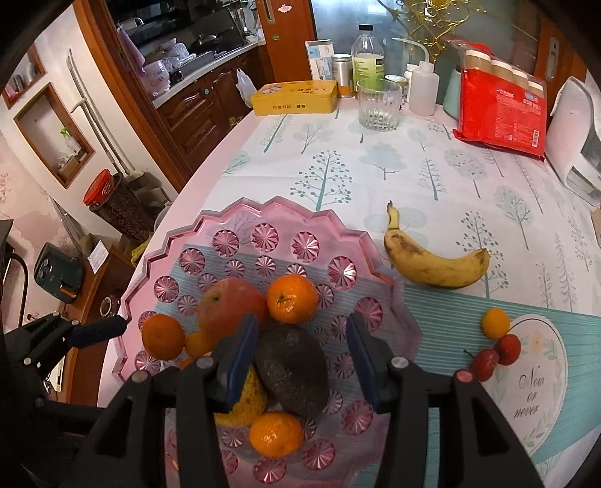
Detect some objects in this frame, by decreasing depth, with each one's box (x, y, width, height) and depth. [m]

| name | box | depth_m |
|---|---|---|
| yellow box | [251, 80, 87, 36] | 0.385 |
| clear bottle | [409, 61, 30, 55] | 0.321 |
| clear glass cup | [357, 79, 46, 52] | 0.316 |
| pink plastic fruit tray | [113, 197, 308, 291] | 0.232 |
| yellow banana | [384, 201, 106, 87] | 0.207 |
| red apple | [197, 277, 71, 72] | 0.179 |
| dark green avocado | [255, 324, 74, 94] | 0.157 |

